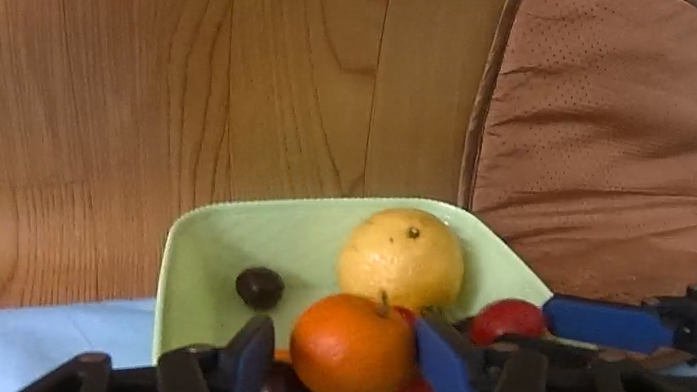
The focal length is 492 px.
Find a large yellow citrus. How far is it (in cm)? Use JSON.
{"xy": [400, 262], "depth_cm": 23.1}
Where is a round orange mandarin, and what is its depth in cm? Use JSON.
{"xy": [351, 348], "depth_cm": 13.5}
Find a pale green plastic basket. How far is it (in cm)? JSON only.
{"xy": [182, 246], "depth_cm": 23.2}
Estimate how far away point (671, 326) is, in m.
0.149
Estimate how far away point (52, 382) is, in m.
0.078
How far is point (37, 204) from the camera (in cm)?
25.3
